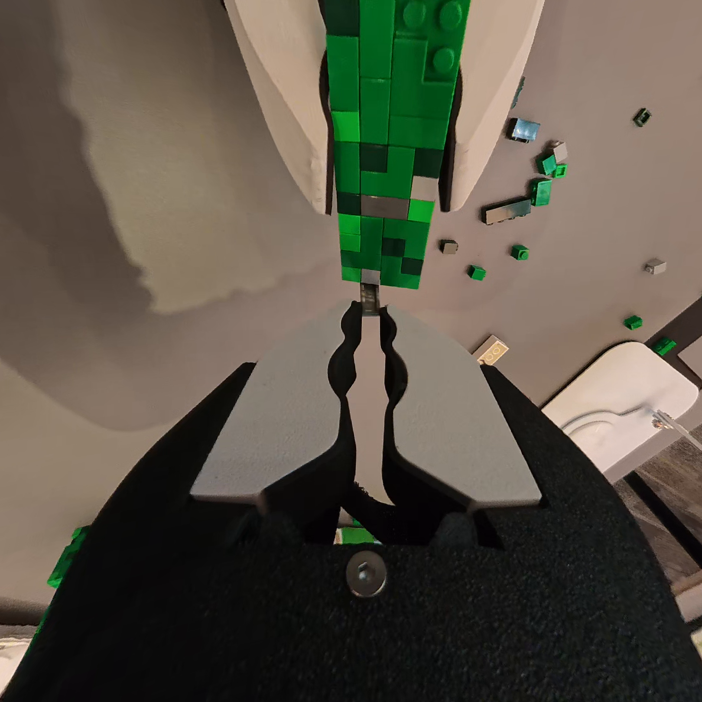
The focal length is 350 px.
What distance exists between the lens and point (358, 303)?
128mm

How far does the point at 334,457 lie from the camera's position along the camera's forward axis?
7.2cm

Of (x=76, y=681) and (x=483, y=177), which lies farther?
(x=483, y=177)

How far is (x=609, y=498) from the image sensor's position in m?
0.062

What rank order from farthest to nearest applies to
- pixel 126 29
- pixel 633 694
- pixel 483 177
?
pixel 483 177
pixel 126 29
pixel 633 694

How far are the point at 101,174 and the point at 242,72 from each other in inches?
3.91

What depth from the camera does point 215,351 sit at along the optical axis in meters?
0.279

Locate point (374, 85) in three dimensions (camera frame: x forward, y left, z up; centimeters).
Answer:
(8.4, -0.6, 6.7)

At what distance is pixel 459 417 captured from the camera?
0.258 ft

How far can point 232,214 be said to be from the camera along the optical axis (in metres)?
0.222

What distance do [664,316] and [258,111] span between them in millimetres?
374

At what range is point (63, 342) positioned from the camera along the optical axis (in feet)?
0.862

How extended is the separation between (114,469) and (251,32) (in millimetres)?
369

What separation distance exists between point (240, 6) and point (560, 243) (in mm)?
254

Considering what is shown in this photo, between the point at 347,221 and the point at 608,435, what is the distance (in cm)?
41.7

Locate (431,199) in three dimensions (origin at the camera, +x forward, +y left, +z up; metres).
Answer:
(0.102, -0.025, 0.046)

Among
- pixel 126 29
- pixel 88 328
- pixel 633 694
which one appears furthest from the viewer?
pixel 88 328

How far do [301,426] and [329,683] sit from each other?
0.140ft

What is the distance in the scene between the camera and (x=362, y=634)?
4.6 centimetres

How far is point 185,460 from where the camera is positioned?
72 millimetres

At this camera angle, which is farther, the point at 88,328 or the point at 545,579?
the point at 88,328

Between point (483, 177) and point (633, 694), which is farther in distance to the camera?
point (483, 177)

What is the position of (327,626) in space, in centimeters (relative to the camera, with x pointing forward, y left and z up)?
(4.7, 0.3, -3.5)
